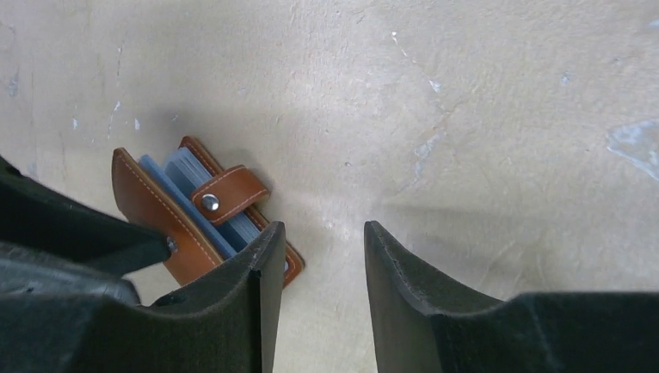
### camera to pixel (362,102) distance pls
16.9 cm

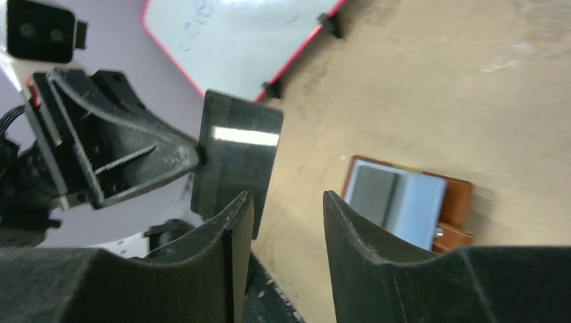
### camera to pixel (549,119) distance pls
23.7 cm

